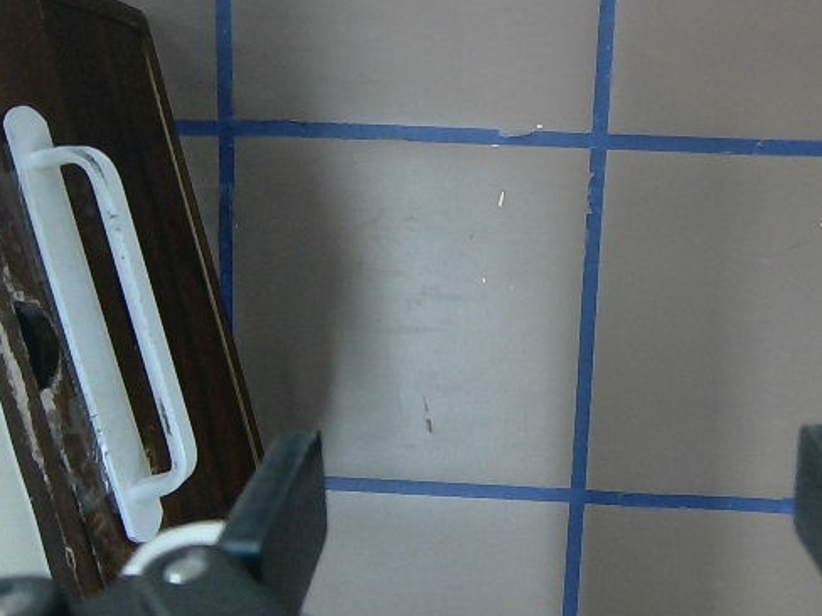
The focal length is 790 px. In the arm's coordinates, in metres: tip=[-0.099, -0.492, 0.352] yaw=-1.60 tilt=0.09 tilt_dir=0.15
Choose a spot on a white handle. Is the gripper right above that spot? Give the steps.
White handle: pixel (138, 490)
Going straight down, the gripper lands at: (542, 254)
Offset right in the picture ≈ -0.186 m
Offset up in the picture ≈ -0.088 m
Picture right, in the arm's axes = (cos(yaw), sin(yaw)) = (cos(-1.60), sin(-1.60)) = (-0.029, -1.000)
Picture up, in the arm's axes = (-sin(yaw), cos(yaw)) = (1.000, -0.029)
Move = offset right * picture right + offset up * picture up = -0.186 * (-0.029, -1.000) + (-0.088) * (1.000, -0.029) = (-0.083, 0.189) m
Goal = tip + move = (-0.099, -0.492) + (-0.083, 0.189) = (-0.182, -0.303) m
Length of the move = sqrt((-0.083)^2 + 0.189^2) = 0.206 m
Lined up (within 0.02 m)? 0.206 >= 0.02, so no
